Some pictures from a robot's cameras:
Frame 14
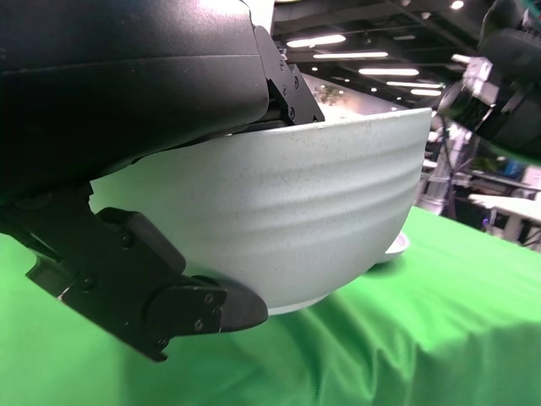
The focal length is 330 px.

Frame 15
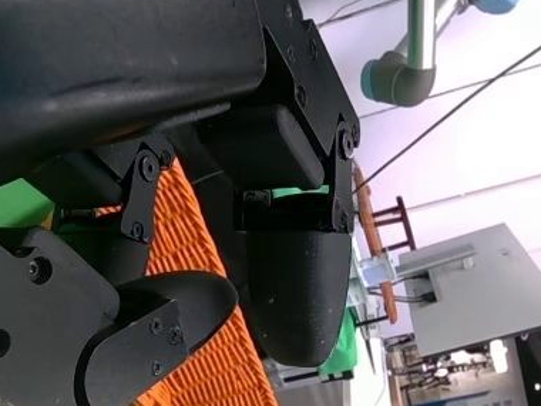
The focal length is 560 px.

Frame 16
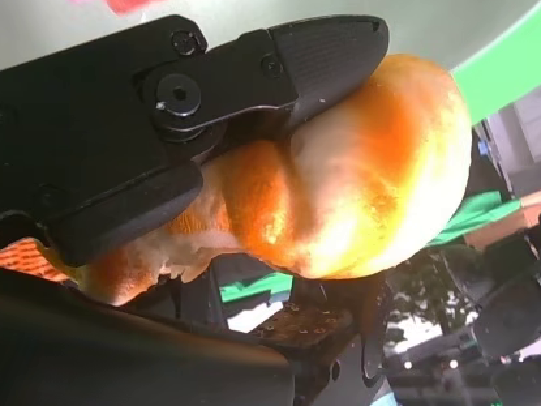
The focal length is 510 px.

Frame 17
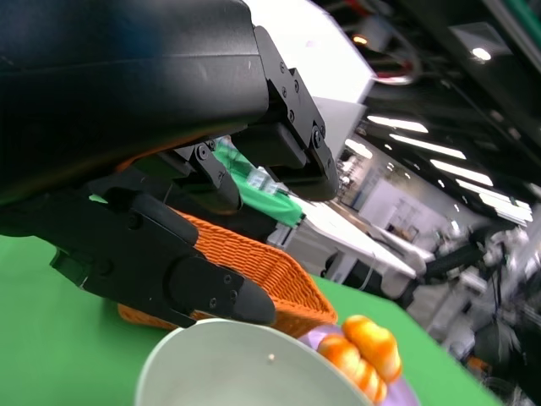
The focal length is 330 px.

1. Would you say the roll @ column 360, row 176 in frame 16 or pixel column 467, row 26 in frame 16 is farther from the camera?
pixel column 467, row 26 in frame 16
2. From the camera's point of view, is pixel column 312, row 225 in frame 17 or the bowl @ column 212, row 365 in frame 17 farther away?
pixel column 312, row 225 in frame 17
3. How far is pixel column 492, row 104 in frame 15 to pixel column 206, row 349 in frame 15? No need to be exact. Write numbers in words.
one hundred eighty-five centimetres
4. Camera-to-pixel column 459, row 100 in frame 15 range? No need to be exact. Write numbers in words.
two hundred eight centimetres
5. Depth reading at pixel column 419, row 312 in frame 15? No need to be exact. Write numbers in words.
one hundred forty-four centimetres
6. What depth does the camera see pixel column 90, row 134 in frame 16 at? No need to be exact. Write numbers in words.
seven centimetres
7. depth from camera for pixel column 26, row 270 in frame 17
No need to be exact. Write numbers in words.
thirty-four centimetres
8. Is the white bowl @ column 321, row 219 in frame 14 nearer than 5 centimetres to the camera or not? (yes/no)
no
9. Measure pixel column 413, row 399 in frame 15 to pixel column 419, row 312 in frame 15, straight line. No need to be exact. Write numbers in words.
four hundred forty-two centimetres
